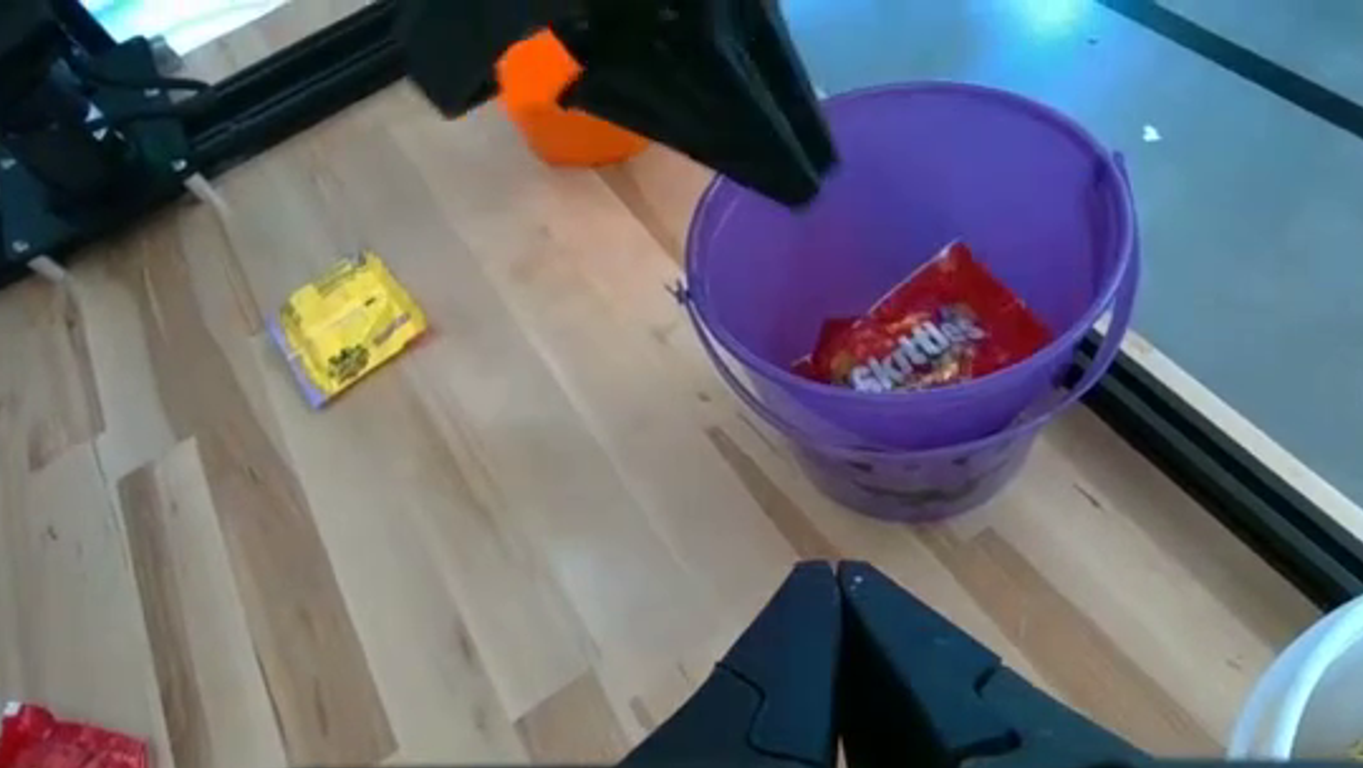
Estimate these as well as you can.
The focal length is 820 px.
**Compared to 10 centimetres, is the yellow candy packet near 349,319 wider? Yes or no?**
no

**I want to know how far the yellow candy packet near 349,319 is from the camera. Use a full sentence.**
In this image, the depth of the yellow candy packet near 349,319 is roughly 45.2 centimetres.

